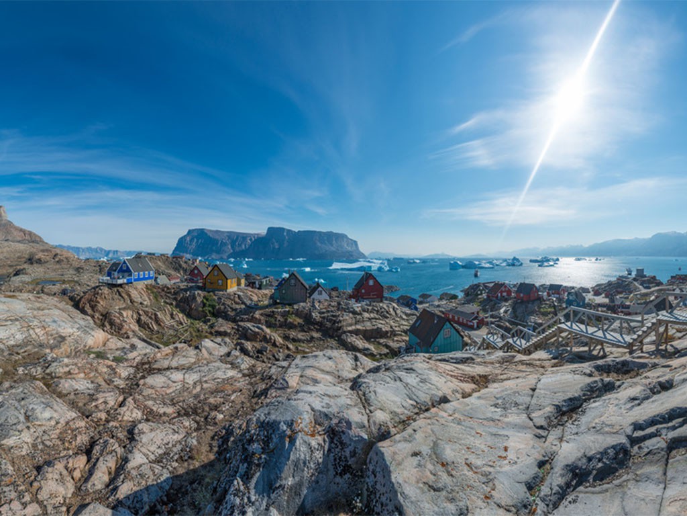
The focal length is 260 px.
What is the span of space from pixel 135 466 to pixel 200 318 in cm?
3061

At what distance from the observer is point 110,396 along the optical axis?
15656 millimetres

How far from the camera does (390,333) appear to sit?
4019 cm

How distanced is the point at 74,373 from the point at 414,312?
141ft

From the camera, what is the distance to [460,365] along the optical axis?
613 inches

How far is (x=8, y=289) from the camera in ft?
106

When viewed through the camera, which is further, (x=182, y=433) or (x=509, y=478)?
(x=182, y=433)

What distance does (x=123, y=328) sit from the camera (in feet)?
95.0

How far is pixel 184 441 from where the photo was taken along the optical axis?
42.3ft

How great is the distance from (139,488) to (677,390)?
1848cm

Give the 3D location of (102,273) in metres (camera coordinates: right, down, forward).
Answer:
(-49.57, 3.25, 54.31)

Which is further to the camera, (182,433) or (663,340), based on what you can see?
(663,340)

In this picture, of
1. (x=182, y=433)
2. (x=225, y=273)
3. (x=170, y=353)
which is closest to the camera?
(x=182, y=433)

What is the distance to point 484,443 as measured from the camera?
26.0ft

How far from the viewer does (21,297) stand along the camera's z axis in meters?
23.2

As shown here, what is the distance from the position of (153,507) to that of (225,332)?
26.4 meters

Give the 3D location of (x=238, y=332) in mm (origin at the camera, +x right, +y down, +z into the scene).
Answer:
(-14007, 9979, 35156)

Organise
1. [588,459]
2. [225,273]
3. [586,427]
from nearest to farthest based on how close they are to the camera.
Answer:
[588,459] < [586,427] < [225,273]

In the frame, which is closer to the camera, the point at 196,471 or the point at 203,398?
the point at 196,471

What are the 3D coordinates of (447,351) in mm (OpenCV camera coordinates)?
(13373, 11988, 34000)

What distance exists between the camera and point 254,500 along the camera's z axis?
6.98 metres

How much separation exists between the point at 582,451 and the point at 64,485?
1760 centimetres

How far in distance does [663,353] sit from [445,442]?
43.1 feet
